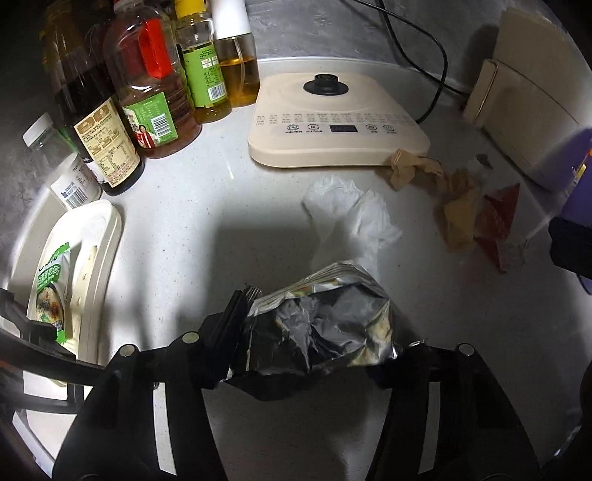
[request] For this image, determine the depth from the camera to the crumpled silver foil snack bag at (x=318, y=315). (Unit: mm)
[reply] Around 83 mm.
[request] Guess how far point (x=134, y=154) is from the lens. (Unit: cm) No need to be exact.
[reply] Point (x=134, y=154) sits about 19 cm away.
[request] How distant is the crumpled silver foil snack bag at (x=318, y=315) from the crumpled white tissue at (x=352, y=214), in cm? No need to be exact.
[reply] ~8 cm
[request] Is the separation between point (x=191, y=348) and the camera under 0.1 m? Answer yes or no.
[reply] Yes
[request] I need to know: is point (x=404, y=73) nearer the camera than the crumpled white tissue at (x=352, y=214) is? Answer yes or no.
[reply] No
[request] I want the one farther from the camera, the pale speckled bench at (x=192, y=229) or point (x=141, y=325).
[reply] The pale speckled bench at (x=192, y=229) is more distant.
